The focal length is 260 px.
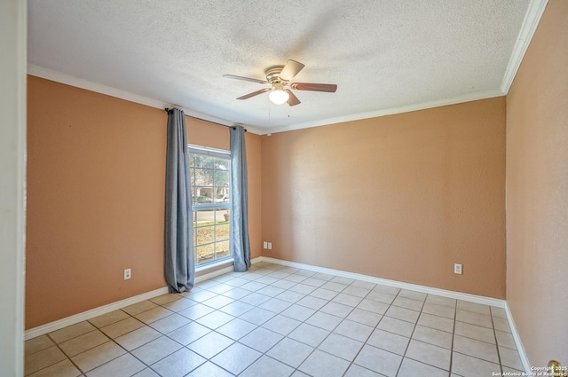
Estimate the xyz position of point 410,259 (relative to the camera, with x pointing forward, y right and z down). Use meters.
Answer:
(3.54, 1.69, 0.95)

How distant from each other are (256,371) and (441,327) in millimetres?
1852

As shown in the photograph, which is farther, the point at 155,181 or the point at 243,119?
the point at 243,119

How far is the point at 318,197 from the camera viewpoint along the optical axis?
435cm

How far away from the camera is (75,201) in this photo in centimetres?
270

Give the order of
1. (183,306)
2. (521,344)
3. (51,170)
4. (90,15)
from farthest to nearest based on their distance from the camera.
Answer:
(183,306), (51,170), (521,344), (90,15)

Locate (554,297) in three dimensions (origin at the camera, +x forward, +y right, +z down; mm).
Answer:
(1496, 1527, 617)

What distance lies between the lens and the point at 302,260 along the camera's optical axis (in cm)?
453

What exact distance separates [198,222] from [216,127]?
151 cm

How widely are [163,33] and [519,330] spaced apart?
147 inches

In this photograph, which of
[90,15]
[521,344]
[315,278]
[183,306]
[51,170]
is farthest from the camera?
[315,278]

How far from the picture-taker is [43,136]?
250 centimetres

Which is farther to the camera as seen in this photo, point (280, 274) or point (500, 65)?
point (280, 274)

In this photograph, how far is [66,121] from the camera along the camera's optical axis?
2646 millimetres

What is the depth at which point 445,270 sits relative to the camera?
3305mm

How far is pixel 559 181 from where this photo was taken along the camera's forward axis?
144 cm

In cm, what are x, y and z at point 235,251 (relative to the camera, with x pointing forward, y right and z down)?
(441, -81, 105)

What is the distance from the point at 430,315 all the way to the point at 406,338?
2.08 feet

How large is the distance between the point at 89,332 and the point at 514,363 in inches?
144

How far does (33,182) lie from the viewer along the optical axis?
7.99 feet

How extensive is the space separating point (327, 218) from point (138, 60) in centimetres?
319

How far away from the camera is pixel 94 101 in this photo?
284 centimetres
